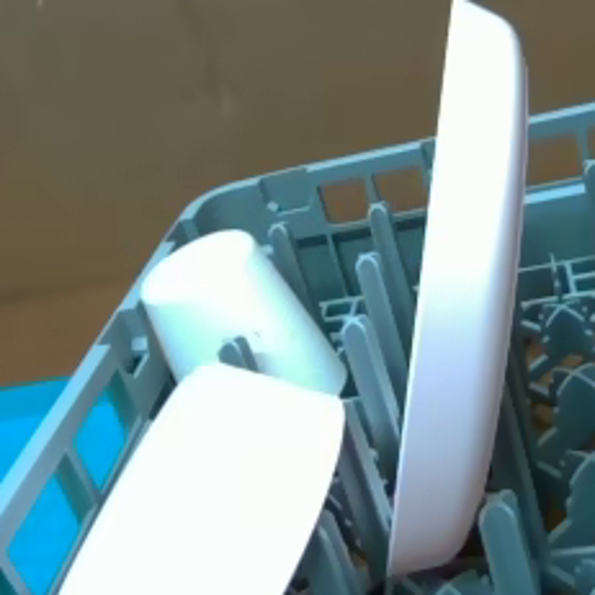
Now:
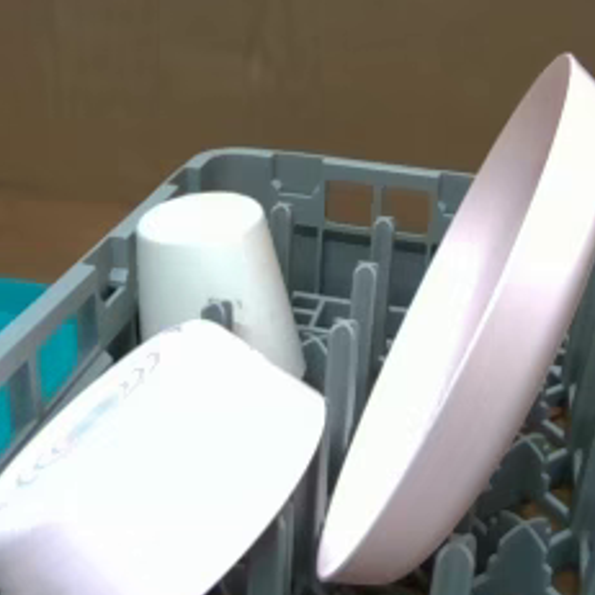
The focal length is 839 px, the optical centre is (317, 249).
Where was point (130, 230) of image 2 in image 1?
[135, 299]
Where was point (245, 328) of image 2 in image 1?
[265, 356]
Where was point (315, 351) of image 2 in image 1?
[345, 355]
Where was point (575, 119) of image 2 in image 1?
[464, 58]
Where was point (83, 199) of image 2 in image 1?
[114, 280]
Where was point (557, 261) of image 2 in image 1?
[478, 203]
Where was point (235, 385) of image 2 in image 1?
[244, 417]
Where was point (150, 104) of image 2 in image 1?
[142, 171]
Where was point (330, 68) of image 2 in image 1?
[294, 78]
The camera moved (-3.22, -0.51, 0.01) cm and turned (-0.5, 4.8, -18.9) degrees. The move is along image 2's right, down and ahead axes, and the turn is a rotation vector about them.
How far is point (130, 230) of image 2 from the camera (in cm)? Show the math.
Same point in image 1: (135, 299)
Lens distortion: small
Corrected for the turn = (135, 299) rotated by (0.5, -4.8, 18.9) degrees = (56, 218)
Shift in x = 56 - 130 = -74 px
Pixels from centre = 56 - 317 = -261 px
Depth = (focal length × move right - pixels from centre × move ahead) / shift = (839 × (-3.22) - (-261) × 0.01) / (-74) = (-2701.58 - (-2.61)) / (-74) = -2698.97 / (-74) = 36.5 cm
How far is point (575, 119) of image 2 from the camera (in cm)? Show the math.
Same point in image 1: (464, 58)
Lens distortion: small
Corrected for the turn = (464, 58) rotated by (0.5, -4.8, 18.9) degrees = (448, 99)
Shift in x = 448 - 575 = -127 px
Pixels from centre = 448 - 317 = 131 px
Depth = (focal length × move right - pixels from centre × move ahead) / shift = (839 × (-3.22) - 131 × 0.01) / (-127) = (-2701.58 - 1.31) / (-127) = -2702.89 / (-127) = 21.3 cm
